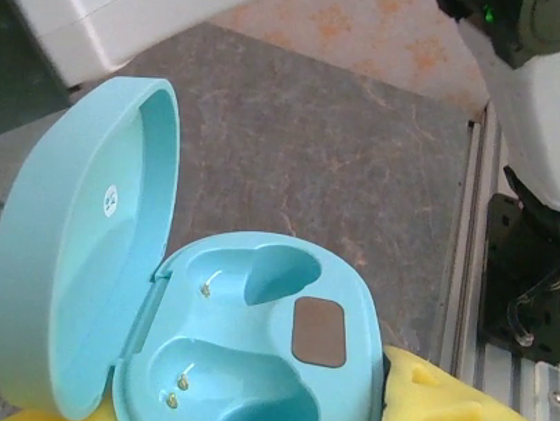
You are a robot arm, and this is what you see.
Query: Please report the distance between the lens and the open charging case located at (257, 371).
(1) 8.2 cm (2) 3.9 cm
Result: (1)
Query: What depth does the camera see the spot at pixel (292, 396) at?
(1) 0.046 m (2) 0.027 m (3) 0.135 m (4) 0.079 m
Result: (4)
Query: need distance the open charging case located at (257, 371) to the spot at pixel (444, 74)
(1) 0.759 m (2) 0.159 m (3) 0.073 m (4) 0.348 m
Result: (1)
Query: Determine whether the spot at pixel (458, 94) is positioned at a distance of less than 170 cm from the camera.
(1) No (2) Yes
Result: (2)
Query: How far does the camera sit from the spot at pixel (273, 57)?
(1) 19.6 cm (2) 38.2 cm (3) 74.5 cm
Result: (3)
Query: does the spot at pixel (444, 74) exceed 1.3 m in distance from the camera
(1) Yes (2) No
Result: (2)
